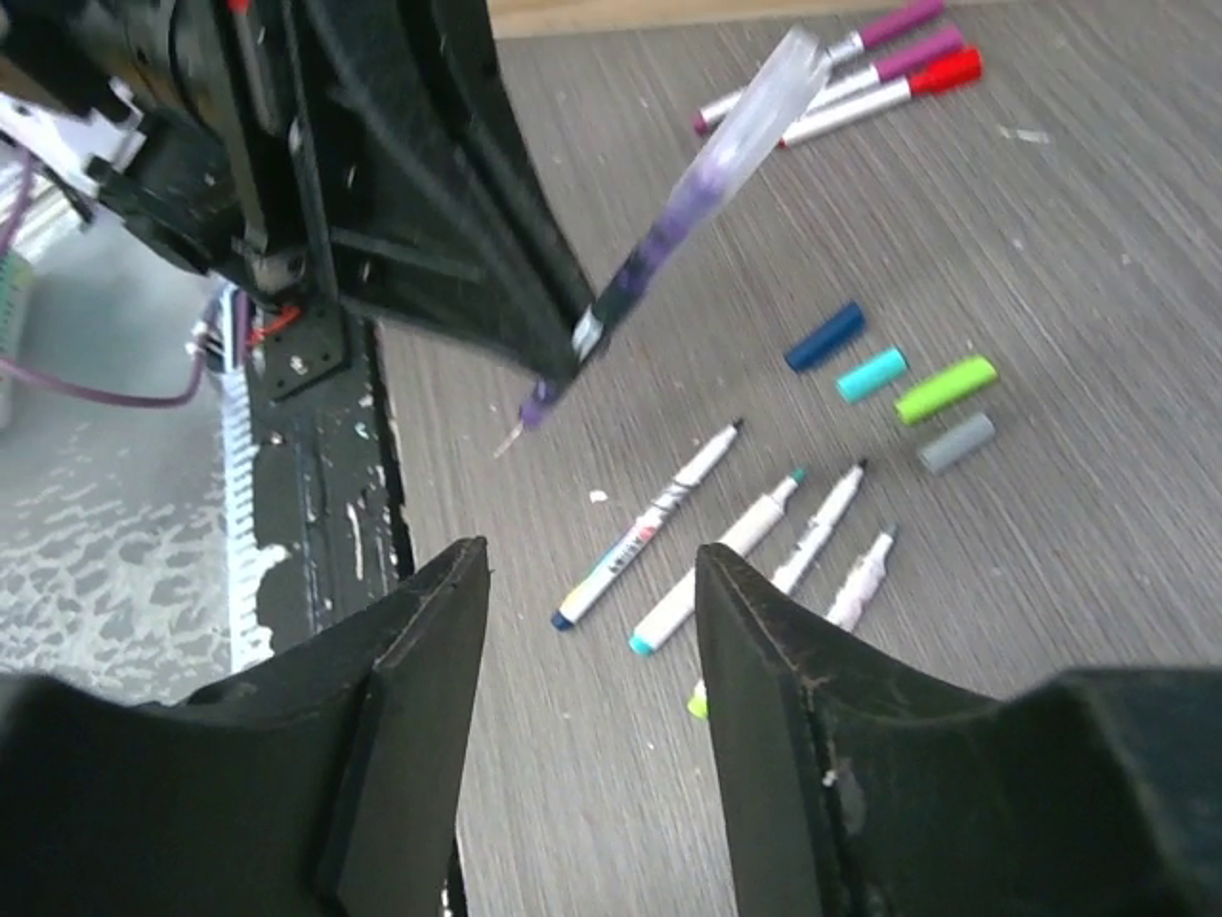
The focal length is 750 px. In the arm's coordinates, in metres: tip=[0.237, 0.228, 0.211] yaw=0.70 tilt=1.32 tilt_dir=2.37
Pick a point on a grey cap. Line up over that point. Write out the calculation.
Grey cap: pixel (961, 440)
Going straight down, the gripper lands at: (773, 691)
Gap right in the image: about 0.092 m
Gap up in the image: about 0.097 m
Image right, in the arm's axes = (cos(yaw), sin(yaw)) = (cos(0.70), sin(0.70)) = (0.765, 0.644)
Image up, in the arm's axes = (-sin(yaw), cos(yaw)) = (-0.644, 0.765)
Move = gap right * image right + gap up * image up = 0.092 * (0.765, 0.644) + 0.097 * (-0.644, 0.765) = (0.008, 0.133) m
New position = tip + move = (0.237, 0.228) + (0.008, 0.133) = (0.245, 0.361) m
Length of the move = sqrt(0.008^2 + 0.133^2) = 0.133 m
Lined up to begin with (within 0.02 m)? 0.133 >= 0.02, so no
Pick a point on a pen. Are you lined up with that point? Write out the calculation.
Pen: pixel (694, 472)
Going straight down, the gripper lands at: (773, 691)
Gap right in the image: about -0.026 m
Gap up in the image: about 0.103 m
Image right, in the arm's axes = (cos(yaw), sin(yaw)) = (cos(0.70), sin(0.70)) = (0.765, 0.644)
Image up, in the arm's axes = (-sin(yaw), cos(yaw)) = (-0.644, 0.765)
Move = gap right * image right + gap up * image up = -0.026 * (0.765, 0.644) + 0.103 * (-0.644, 0.765) = (-0.086, 0.062) m
New position = tip + move = (0.237, 0.228) + (-0.086, 0.062) = (0.151, 0.290) m
Length of the move = sqrt((-0.086)^2 + 0.062^2) = 0.106 m
Lined up (within 0.02 m)? 0.106 >= 0.02, so no
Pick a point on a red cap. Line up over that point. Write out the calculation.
Red cap: pixel (961, 67)
Going straight down, the gripper lands at: (773, 691)
Gap right in the image: about 0.129 m
Gap up in the image: about 0.290 m
Image right, in the arm's axes = (cos(yaw), sin(yaw)) = (cos(0.70), sin(0.70)) = (0.765, 0.644)
Image up, in the arm's axes = (-sin(yaw), cos(yaw)) = (-0.644, 0.765)
Move = gap right * image right + gap up * image up = 0.129 * (0.765, 0.644) + 0.290 * (-0.644, 0.765) = (-0.088, 0.305) m
New position = tip + move = (0.237, 0.228) + (-0.088, 0.305) = (0.149, 0.533) m
Length of the move = sqrt((-0.088)^2 + 0.305^2) = 0.317 m
Lined up to begin with (within 0.02 m)? 0.317 >= 0.02, so no
